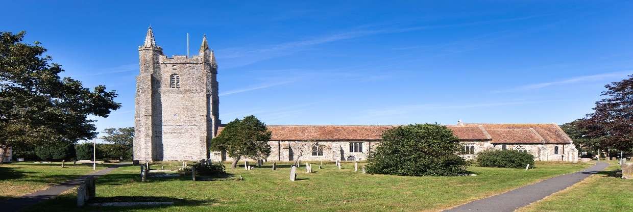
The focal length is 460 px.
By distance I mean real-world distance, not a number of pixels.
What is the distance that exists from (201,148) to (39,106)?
39124mm

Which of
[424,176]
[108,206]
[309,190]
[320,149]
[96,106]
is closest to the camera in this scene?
[108,206]

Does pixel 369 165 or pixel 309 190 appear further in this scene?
pixel 369 165

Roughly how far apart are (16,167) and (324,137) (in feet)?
114

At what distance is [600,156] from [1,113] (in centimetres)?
8420

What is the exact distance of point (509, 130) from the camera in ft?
209

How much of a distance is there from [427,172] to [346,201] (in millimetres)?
16091

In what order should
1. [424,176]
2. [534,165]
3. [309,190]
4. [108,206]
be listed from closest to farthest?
[108,206] < [309,190] < [424,176] < [534,165]

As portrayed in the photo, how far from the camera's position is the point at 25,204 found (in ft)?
51.8

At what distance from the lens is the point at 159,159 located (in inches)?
2421

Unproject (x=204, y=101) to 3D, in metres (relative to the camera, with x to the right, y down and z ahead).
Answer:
(-15.01, -0.65, 61.88)

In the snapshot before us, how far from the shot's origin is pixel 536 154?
60.2 m

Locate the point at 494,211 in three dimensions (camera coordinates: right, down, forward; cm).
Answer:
(532, 317, 1376)

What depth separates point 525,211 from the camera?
13.8m

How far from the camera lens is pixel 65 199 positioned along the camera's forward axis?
55.3 ft

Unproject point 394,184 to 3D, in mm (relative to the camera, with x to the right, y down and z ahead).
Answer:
(4098, 4125, 24203)

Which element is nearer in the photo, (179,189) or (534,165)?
(179,189)

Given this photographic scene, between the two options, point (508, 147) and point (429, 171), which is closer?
point (429, 171)

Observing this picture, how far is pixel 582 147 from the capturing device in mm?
73000

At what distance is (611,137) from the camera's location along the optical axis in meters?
26.1

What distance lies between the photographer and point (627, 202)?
1537 cm

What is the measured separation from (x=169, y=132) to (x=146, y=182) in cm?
3808

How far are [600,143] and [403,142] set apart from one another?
12098 millimetres
